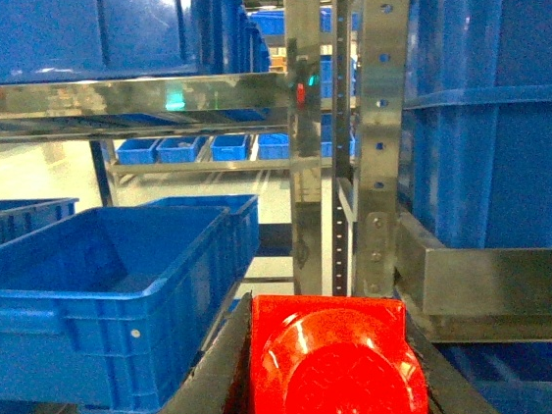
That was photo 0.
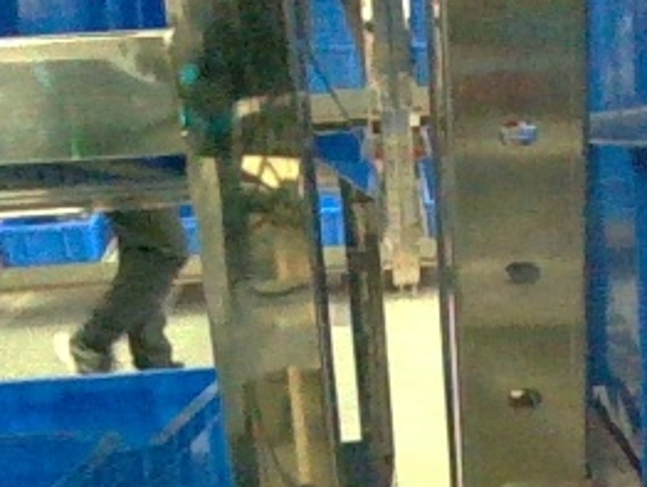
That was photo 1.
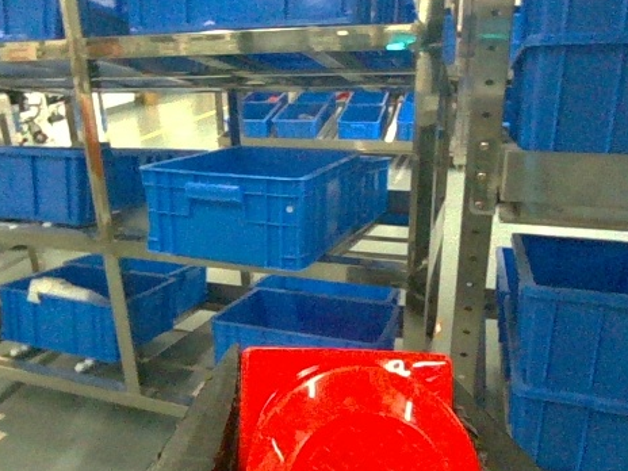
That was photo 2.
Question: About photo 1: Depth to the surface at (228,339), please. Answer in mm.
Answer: Its depth is about 350 millimeters.

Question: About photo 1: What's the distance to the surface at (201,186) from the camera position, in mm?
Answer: It's about 343 millimeters away.

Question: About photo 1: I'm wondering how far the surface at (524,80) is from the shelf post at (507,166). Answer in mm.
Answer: approx 30 millimeters

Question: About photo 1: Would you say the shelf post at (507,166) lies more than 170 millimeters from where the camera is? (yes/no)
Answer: Yes.

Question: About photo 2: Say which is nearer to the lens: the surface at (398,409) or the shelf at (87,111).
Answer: Pretty sure it's the surface at (398,409).

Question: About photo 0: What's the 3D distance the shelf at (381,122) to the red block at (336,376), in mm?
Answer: Looks like 453 millimeters.

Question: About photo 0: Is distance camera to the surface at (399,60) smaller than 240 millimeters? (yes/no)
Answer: No.

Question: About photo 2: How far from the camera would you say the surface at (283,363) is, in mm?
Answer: 80 millimeters, roughly.

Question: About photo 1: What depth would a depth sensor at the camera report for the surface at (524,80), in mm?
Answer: Roughly 338 millimeters.

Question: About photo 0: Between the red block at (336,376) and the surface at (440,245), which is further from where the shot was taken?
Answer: That's the surface at (440,245).

